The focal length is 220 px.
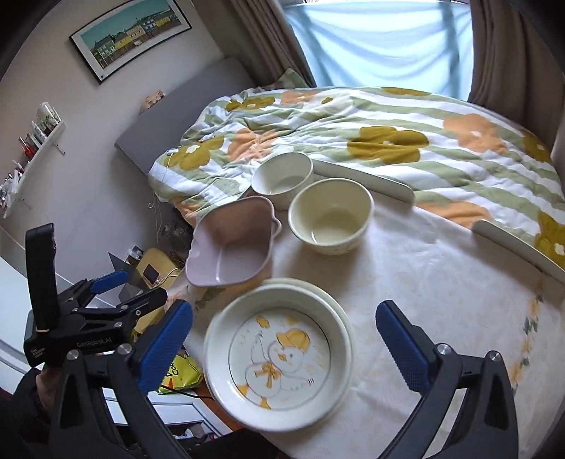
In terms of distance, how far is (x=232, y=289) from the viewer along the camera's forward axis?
0.329m

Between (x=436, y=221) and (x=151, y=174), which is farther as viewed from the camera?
(x=151, y=174)

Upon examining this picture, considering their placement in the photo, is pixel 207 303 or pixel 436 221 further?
pixel 207 303

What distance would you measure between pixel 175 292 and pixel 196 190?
0.601 meters

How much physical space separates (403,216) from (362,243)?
79 millimetres

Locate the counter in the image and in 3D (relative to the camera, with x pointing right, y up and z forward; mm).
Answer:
(441, 282), at (205, -54, 223)

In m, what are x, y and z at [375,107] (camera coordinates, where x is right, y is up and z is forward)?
(0.417, 0.603, 0.775)

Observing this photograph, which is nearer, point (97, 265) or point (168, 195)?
point (168, 195)

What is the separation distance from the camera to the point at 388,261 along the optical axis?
0.268 meters

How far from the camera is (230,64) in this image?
115.3cm

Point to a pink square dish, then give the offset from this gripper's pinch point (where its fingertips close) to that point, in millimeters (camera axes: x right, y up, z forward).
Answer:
[231, 243], offset (-93, 32, 253)

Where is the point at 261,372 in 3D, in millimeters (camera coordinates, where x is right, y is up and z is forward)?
(-26, -158, 226)

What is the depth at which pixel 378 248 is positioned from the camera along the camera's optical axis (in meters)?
0.283

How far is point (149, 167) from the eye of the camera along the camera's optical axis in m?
1.005

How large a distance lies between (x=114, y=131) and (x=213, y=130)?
63.9 cm

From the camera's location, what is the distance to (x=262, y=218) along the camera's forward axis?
0.347 metres

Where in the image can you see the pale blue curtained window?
(378, 46)

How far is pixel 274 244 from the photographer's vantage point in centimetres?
35.0

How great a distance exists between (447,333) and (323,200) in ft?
0.840

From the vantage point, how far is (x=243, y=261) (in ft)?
1.153
